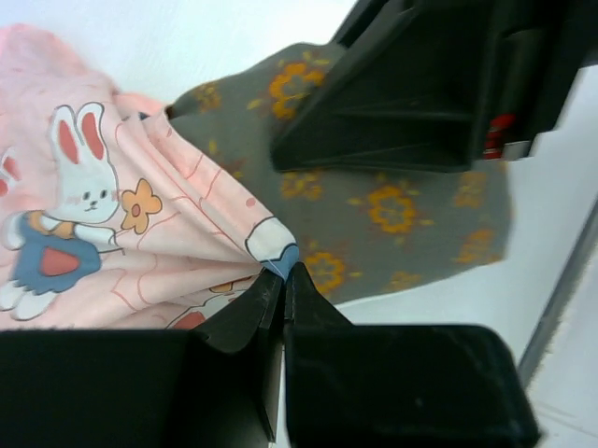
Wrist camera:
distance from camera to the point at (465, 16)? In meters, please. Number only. 0.121
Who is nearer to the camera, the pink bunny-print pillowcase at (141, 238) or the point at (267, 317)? point at (267, 317)
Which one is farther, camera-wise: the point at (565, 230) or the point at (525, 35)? point at (565, 230)
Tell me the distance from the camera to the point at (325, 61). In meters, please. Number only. 0.157
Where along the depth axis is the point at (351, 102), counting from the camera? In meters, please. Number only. 0.143
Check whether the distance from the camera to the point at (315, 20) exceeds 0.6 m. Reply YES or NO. NO.
